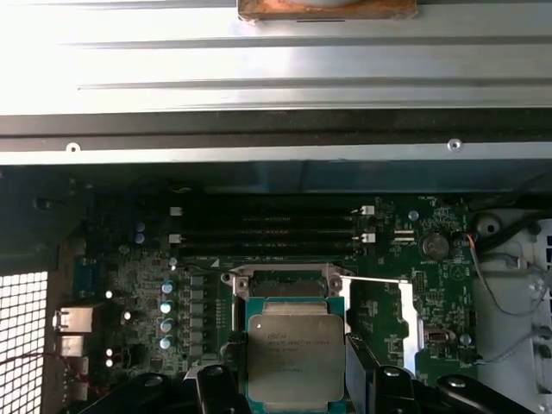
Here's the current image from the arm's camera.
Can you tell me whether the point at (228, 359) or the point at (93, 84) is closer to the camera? The point at (228, 359)
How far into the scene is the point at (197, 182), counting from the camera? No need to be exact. 0.25 m
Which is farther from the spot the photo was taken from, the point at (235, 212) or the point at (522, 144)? The point at (235, 212)
